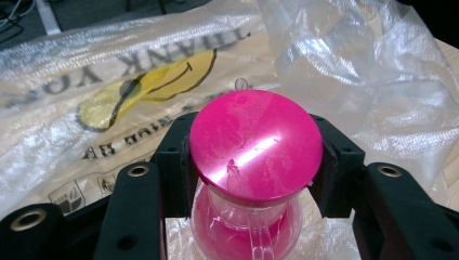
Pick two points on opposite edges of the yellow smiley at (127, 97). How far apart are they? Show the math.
Actual size ~ 13.3 cm
Endpoints: (80, 120), (216, 56)
Size in pixels = sqrt((216 - 80)**2 + (120 - 56)**2) = 150 px
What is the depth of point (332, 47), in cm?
12.9
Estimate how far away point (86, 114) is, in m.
0.171
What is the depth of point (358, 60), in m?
0.125
